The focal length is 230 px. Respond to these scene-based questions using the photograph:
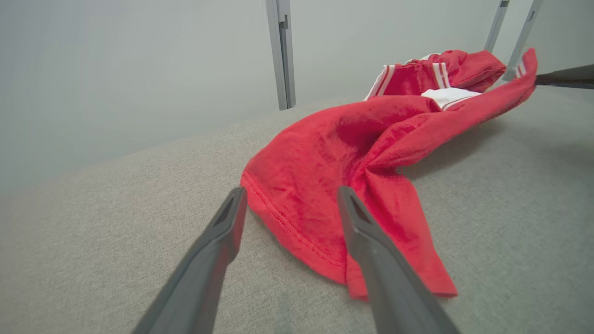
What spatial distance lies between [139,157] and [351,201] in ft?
1.207

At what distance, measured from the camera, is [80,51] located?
456mm

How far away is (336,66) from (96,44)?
633 millimetres

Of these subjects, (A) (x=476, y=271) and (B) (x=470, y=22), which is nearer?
(A) (x=476, y=271)

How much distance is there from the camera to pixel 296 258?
18.3 centimetres

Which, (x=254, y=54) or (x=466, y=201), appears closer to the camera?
(x=466, y=201)

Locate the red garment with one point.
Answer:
(325, 152)

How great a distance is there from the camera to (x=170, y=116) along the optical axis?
23.85 inches

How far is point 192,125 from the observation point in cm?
64.2

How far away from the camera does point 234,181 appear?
258 millimetres

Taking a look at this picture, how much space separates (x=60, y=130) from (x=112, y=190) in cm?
41.5

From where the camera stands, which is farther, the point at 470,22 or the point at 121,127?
the point at 470,22

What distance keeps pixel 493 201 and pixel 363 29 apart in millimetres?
688

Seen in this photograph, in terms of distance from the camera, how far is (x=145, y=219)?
226 mm

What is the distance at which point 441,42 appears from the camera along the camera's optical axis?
0.886 metres

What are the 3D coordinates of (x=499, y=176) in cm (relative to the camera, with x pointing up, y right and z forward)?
(-1.4, 21.6, 23.6)

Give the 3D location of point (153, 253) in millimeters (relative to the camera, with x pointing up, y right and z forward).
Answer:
(-78, -122, 194)

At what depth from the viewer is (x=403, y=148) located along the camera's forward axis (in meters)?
0.204
